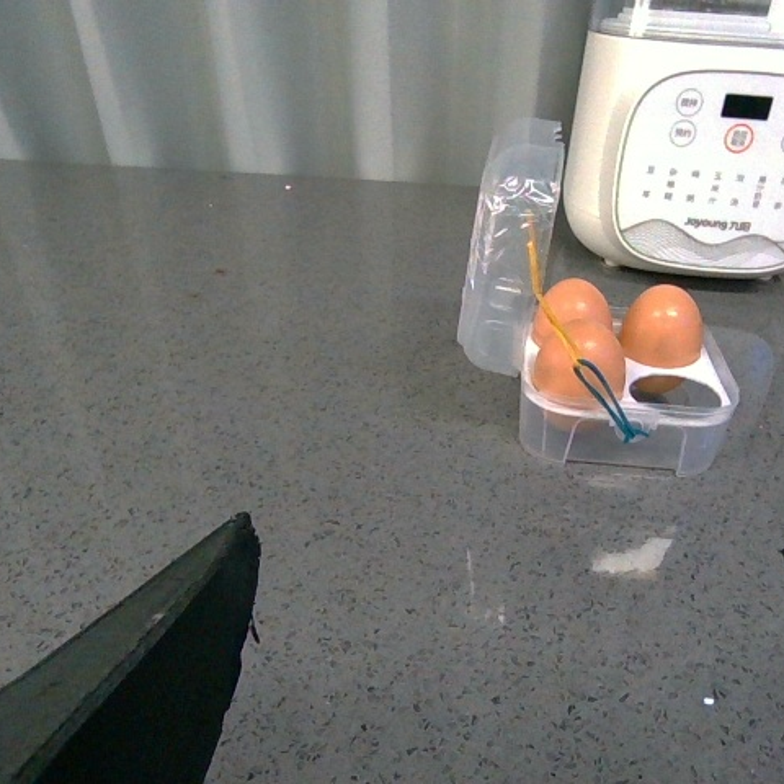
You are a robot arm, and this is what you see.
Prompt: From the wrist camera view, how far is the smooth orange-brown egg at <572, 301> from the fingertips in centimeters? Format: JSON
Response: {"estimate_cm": 23.4}

